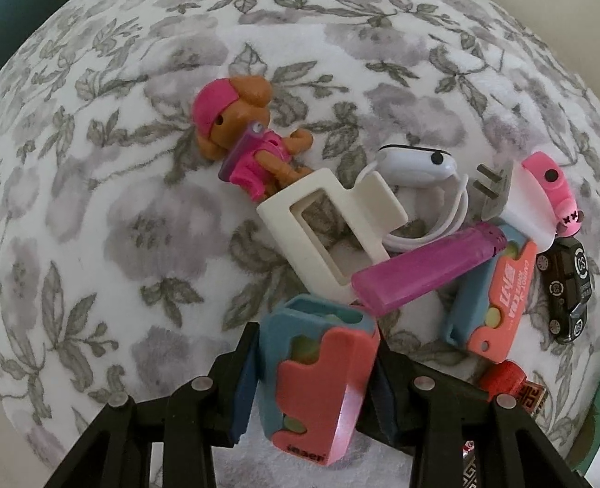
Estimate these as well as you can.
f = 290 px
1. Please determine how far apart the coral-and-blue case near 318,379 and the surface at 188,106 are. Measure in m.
about 0.163 m
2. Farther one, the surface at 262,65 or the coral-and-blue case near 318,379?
the surface at 262,65
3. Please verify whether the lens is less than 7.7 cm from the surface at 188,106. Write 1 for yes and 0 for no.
0
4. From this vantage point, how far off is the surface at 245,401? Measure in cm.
about 7.8 cm
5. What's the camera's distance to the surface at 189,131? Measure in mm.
about 148 mm
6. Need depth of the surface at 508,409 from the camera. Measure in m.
about 0.054 m
